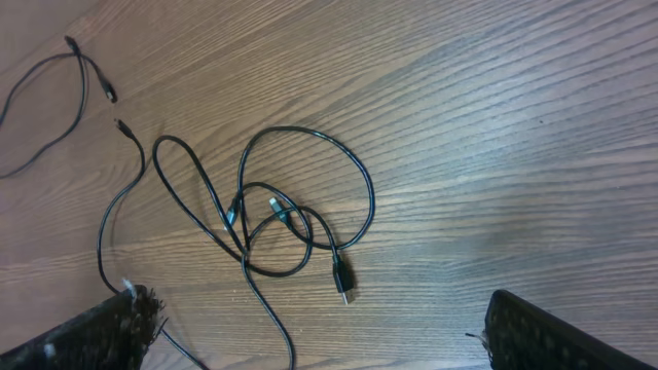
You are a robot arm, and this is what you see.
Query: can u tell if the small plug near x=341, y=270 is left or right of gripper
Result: My answer: right.
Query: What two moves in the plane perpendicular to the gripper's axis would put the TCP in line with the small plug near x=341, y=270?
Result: It's 15 millimetres to the right and 153 millimetres down in the gripper's frame.
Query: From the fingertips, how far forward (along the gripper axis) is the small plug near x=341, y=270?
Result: 203 millimetres from the fingertips.
